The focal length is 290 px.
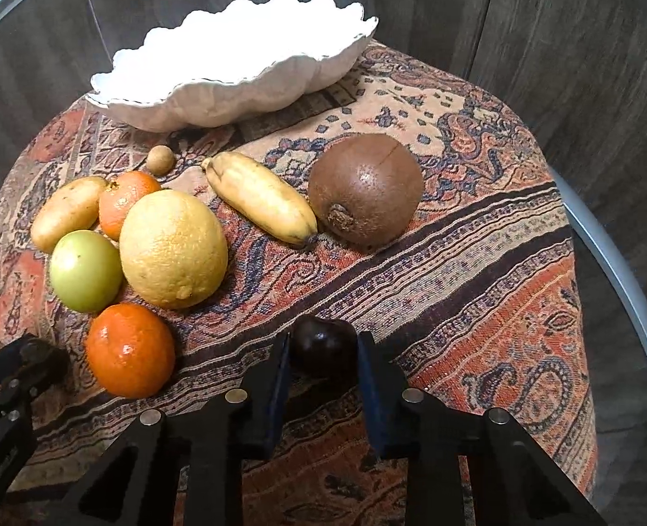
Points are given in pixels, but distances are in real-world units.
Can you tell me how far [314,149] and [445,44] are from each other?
29.8 cm

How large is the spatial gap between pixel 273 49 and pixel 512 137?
0.923 feet

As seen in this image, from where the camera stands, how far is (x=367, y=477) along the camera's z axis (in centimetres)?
9.9

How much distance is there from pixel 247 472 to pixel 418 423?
8.6 centimetres

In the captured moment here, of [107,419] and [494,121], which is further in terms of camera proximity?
[494,121]

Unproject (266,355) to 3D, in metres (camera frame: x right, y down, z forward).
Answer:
(-0.027, 0.043, 0.129)

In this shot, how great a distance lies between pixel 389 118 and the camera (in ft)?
0.684

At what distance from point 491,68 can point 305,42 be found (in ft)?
0.764

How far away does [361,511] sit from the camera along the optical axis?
91mm

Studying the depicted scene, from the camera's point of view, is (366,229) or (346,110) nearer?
(366,229)

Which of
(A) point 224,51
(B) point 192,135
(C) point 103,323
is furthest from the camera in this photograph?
(A) point 224,51

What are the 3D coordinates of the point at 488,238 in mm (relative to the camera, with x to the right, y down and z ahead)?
(101, -15, 157)

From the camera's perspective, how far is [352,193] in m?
0.125

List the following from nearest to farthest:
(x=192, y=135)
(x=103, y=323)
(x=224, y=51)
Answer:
(x=103, y=323)
(x=192, y=135)
(x=224, y=51)

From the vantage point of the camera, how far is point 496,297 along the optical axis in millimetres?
139

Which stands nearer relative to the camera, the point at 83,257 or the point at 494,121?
the point at 83,257

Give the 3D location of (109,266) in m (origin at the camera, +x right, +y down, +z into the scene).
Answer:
(-0.118, 0.002, 0.129)

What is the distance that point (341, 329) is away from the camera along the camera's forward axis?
11.0 cm

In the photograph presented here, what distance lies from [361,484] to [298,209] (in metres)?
0.133

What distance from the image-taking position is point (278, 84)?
6.36 inches

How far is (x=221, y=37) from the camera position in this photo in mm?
276

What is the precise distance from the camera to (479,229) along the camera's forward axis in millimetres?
161

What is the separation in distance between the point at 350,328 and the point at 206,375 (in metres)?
0.072
